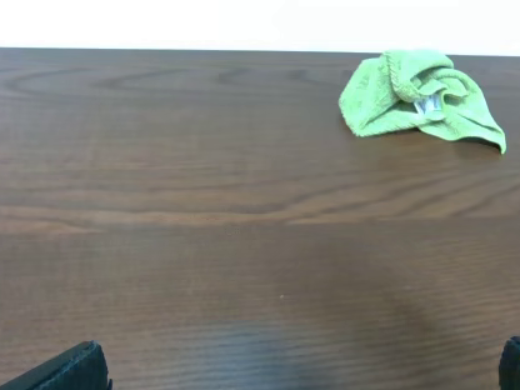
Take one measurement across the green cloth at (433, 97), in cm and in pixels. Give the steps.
Actual span ≈ 14.9 cm
Endpoints: (347, 87), (485, 103)
Span in the image = √((485 - 347)² + (103 - 87)²) = 139 px
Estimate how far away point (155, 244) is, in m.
0.303
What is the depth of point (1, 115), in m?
0.413
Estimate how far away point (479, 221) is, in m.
0.346
